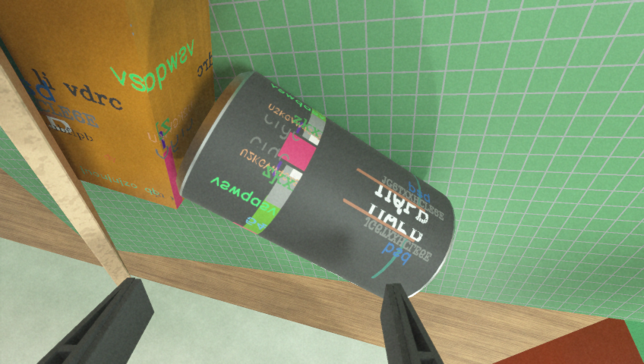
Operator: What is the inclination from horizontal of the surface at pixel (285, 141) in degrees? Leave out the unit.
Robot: 64
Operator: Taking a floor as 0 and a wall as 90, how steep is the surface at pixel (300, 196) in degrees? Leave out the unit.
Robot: 37
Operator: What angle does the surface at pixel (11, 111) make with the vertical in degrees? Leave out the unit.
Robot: 36
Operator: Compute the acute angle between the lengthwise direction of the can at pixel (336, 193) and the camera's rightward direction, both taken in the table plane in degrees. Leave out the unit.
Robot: 31
